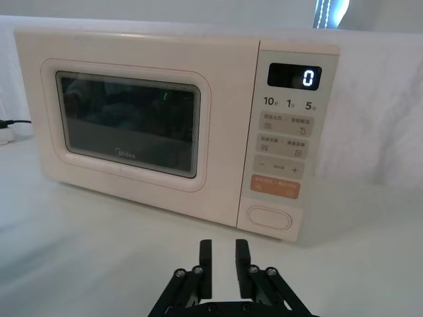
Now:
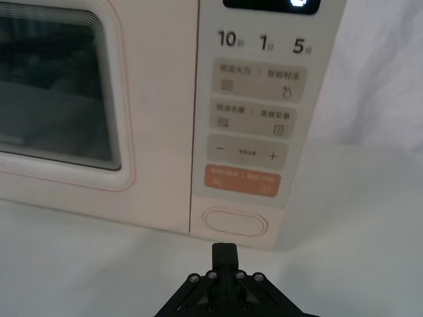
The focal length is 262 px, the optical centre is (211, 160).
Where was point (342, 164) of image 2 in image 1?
[361, 197]
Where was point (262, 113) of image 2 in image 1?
[288, 142]
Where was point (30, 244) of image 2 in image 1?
[130, 224]
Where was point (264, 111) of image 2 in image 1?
[289, 141]
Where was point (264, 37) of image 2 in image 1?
[289, 100]
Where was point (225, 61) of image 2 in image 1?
[267, 112]
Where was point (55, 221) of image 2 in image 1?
[145, 213]
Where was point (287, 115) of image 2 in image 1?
[303, 144]
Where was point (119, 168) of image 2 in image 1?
[195, 176]
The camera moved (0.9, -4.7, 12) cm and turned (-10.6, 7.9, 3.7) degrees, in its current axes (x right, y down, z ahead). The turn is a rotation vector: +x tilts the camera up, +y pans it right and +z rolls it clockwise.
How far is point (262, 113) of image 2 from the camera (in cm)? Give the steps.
Match in image 1: (288, 142)
Lens distortion: small
With the camera's turn undone = (288, 142) rotated by (10.6, -7.9, -3.7) degrees = (249, 90)
Shift in y = 90 − 113 = -23 px
Pixels from centre = 90 − 160 = -70 px
Depth = (focal length × move down − pixels from centre × move ahead) / shift = (262 × (-4.7) − (-70) × 12) / (-23) = (-1231.4 − (-840)) / (-23) = -391.4 / (-23) = 17.0 cm
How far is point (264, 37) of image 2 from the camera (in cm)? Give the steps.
Match in image 1: (289, 100)
Lens distortion: small
With the camera's turn undone = (289, 100) rotated by (10.6, -7.9, -3.7) degrees = (249, 45)
Shift in x = 249 − 264 = -15 px
Pixels from centre = 249 − 211 = 38 px
Depth = (focal length × move right − pixels from centre × move ahead) / shift = (262 × 0.9 − 38 × 12) / (-15) = (235.8 − 456) / (-15) = -220.2 / (-15) = 14.7 cm
